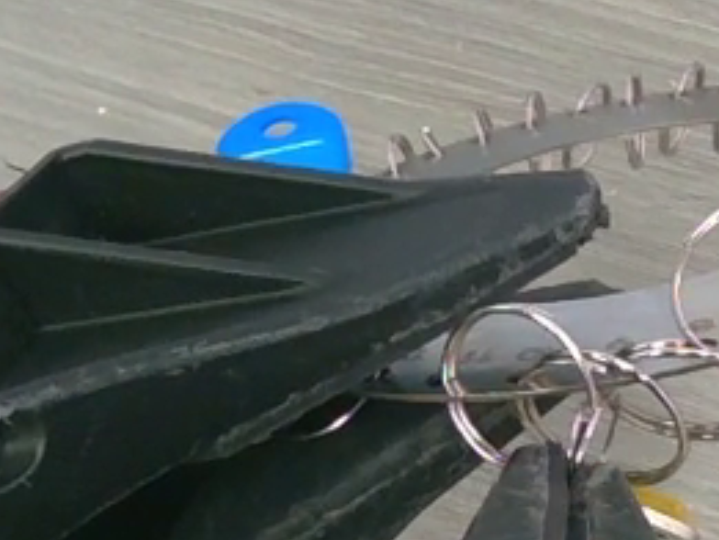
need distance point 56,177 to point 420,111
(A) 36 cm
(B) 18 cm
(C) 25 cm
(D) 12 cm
A

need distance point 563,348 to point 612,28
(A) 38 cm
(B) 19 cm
A

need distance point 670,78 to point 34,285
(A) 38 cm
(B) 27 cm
A

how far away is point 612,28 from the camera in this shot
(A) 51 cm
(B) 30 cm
A

